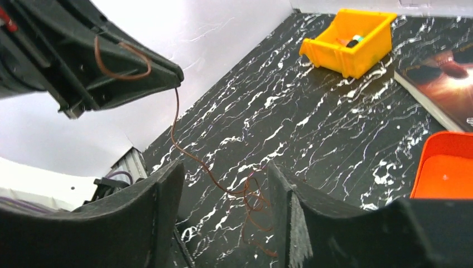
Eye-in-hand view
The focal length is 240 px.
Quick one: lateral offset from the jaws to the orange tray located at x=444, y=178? right by 28.7 centimeters
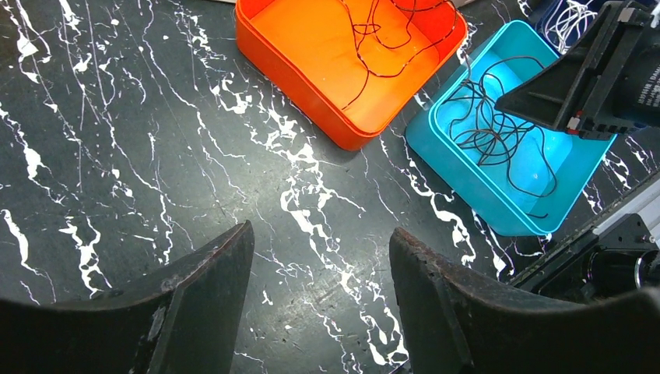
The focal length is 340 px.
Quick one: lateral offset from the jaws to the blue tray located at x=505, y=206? right by 19.0 centimeters
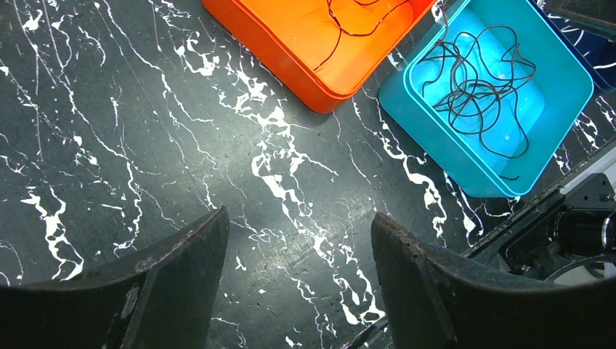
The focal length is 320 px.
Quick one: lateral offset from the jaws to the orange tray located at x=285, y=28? left by 1.5 centimeters
